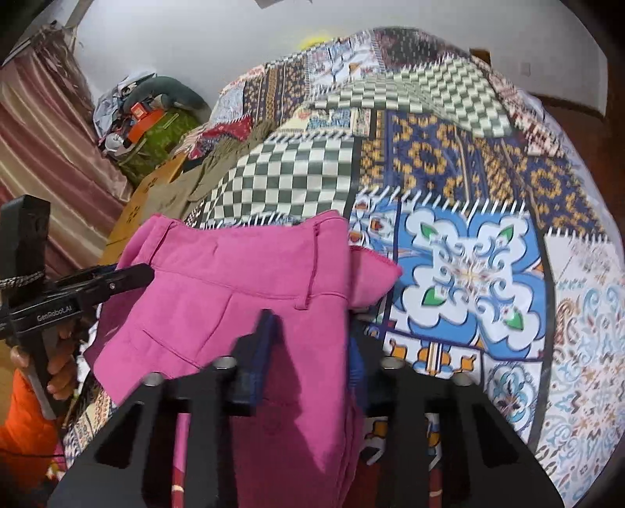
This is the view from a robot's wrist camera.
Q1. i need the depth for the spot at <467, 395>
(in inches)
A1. Depth: 2.1 in.

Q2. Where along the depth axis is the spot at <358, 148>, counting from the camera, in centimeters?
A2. That's 22.2 cm.

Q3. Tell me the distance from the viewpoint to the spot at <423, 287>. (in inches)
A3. Maybe 5.8 in.

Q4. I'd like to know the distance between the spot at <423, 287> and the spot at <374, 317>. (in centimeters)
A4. Roughly 4.4 cm in a straight line.

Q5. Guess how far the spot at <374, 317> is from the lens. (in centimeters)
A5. Approximately 13.2 cm.

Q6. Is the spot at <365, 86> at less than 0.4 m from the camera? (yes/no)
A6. Yes.

